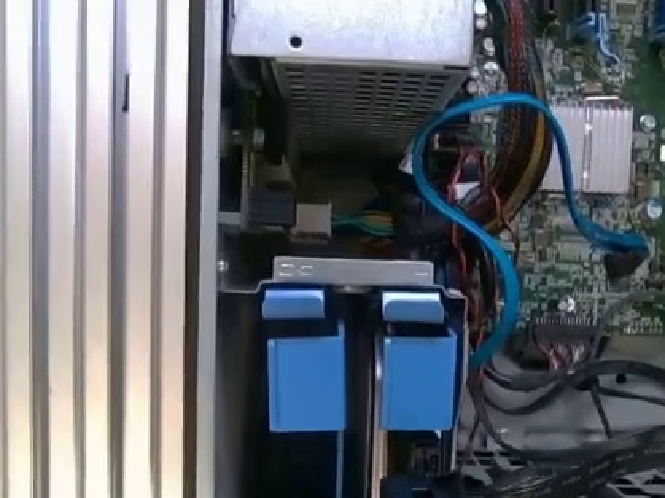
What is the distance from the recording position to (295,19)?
166 millimetres

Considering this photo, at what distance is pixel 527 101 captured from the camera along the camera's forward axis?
20.3 centimetres

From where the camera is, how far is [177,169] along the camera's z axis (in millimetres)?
327

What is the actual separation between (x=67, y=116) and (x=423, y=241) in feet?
0.633

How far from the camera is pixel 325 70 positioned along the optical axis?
0.569ft

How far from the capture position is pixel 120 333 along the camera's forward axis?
1.055 feet

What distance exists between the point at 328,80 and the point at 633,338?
230 millimetres

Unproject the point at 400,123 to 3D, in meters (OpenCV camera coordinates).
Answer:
(0.025, -0.045, 0.232)

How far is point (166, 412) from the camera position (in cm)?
32.0

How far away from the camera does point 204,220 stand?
161 mm

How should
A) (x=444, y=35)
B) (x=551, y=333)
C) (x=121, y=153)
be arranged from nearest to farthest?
(x=444, y=35), (x=551, y=333), (x=121, y=153)

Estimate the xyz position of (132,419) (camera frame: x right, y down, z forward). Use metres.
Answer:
(-0.102, 0.087, 0.320)

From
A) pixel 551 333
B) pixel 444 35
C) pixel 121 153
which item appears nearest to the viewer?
pixel 444 35

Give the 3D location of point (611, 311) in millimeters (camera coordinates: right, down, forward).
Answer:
(141, 31, 308)

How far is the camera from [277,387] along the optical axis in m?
0.172

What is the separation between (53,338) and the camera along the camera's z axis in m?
0.320

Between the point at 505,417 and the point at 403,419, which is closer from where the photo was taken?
the point at 403,419

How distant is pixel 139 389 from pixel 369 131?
0.178m

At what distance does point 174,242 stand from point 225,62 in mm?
172

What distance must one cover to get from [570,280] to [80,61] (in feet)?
0.879

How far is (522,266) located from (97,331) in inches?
8.50
